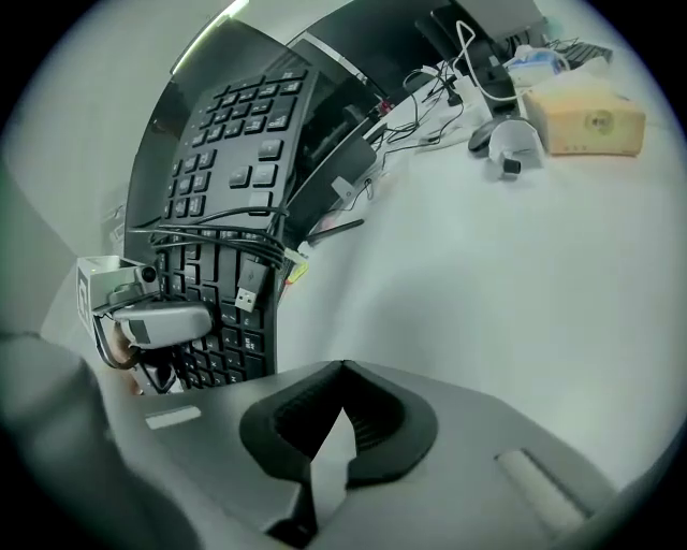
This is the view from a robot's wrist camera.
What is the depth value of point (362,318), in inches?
7.4 inches
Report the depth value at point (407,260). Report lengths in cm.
17.6 centimeters
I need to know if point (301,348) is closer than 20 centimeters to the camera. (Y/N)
N
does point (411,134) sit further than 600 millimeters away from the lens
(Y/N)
N
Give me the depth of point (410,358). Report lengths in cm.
12.4 centimeters
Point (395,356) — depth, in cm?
13.5 centimeters
